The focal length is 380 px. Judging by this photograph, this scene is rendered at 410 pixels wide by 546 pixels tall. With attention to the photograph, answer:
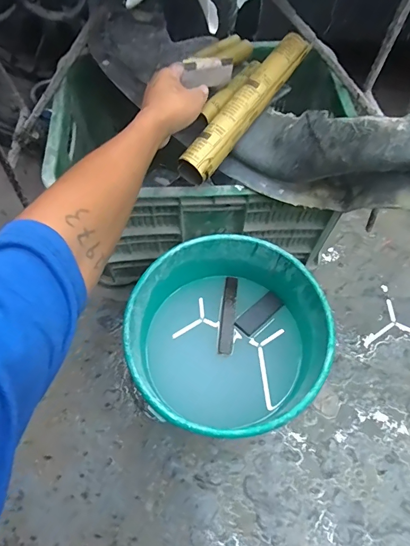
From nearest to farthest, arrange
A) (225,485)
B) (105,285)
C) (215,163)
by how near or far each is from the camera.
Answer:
(215,163) < (225,485) < (105,285)

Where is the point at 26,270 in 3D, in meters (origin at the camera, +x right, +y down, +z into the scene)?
(-0.115, -0.002, 0.247)

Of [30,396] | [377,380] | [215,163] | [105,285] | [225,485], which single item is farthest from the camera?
[105,285]

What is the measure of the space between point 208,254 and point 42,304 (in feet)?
1.190

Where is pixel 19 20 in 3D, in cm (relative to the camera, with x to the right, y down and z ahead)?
(-37.9, -51.6, 78.2)

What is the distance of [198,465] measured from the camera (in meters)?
0.648

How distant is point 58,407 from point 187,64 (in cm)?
60.1

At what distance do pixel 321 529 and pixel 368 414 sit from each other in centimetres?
20.5

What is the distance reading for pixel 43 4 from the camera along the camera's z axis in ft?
2.544

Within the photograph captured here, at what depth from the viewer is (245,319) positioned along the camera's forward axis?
0.609 metres

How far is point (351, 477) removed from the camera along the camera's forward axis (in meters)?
0.645

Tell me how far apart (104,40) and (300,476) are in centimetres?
82.5

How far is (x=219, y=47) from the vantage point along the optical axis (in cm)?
60.5

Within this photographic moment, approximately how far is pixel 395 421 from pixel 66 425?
583mm

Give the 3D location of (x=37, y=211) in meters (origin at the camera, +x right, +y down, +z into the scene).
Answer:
(-0.122, -0.045, 0.280)

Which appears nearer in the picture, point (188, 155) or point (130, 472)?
point (188, 155)

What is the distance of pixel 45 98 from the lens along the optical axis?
25.38 inches

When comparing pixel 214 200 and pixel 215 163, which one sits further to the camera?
pixel 214 200

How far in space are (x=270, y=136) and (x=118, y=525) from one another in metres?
0.643

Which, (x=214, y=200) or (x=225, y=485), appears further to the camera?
(x=225, y=485)

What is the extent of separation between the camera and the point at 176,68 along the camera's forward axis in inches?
19.30

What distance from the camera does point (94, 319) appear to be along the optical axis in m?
0.766

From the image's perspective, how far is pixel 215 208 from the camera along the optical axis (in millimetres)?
608
